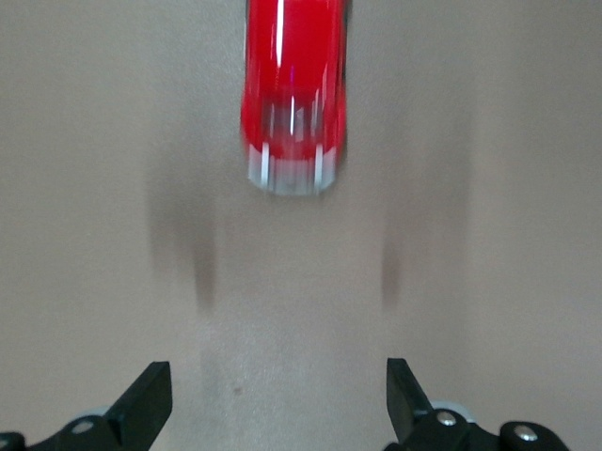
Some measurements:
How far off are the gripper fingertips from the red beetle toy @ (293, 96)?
I estimate 12 cm.
